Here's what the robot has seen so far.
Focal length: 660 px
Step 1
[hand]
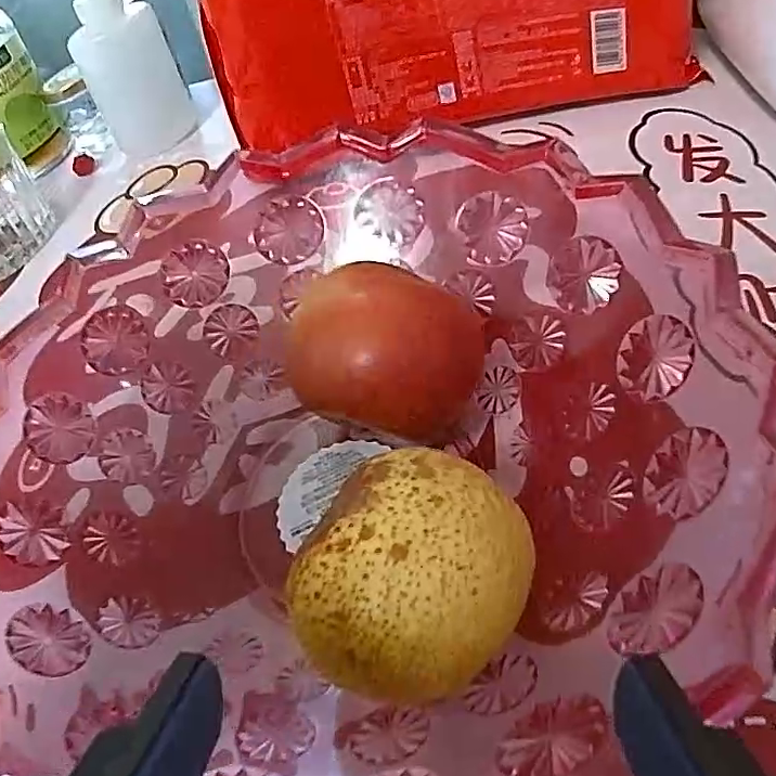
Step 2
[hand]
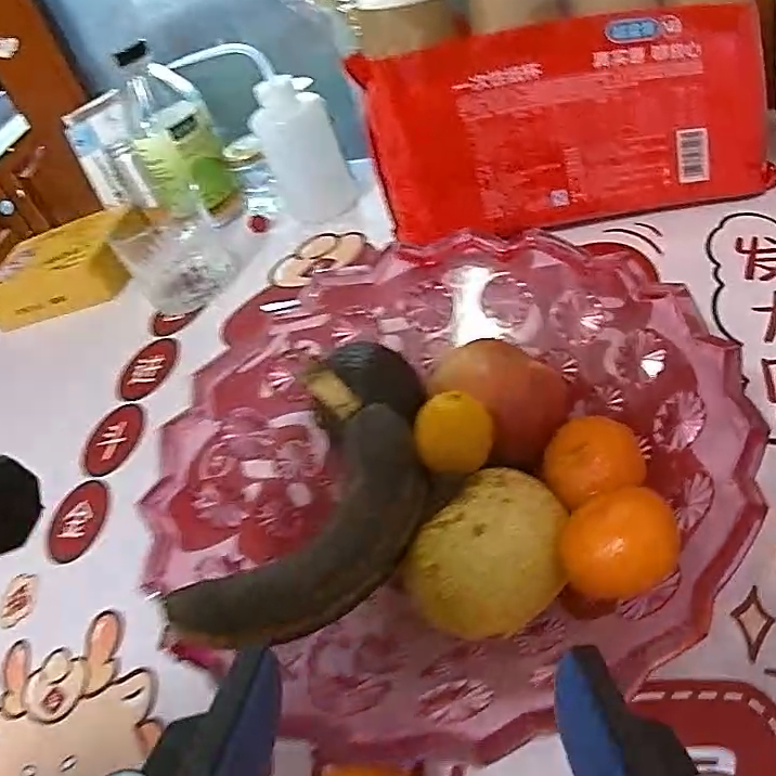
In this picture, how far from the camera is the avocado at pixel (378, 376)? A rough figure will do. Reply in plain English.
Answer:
From the viewpoint of this photo, the avocado at pixel (378, 376) is 307mm away.
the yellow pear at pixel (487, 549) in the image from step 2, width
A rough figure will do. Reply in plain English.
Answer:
Edge to edge, the yellow pear at pixel (487, 549) in the image from step 2 spans 69mm.
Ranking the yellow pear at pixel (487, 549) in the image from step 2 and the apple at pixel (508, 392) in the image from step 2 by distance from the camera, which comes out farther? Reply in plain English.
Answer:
Measured from the camera, the farther of the yellow pear at pixel (487, 549) in the image from step 2 and the apple at pixel (508, 392) in the image from step 2 is the apple.
